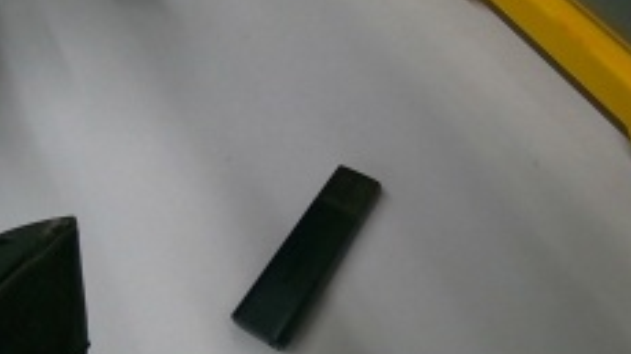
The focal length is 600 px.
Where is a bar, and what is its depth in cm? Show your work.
Pixel: (308, 256)
Edge pixels: (255, 336), (369, 175)
Apparent size = sqrt((369 - 255)^2 + (336 - 175)^2) = 197 px
Real size ≈ 6.2 cm
Depth = focal length * real size / apparent size = 600 * 6.2 / 197 = 18.9 cm
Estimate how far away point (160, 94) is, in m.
0.233
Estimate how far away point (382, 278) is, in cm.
18.4
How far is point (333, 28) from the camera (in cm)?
24.1
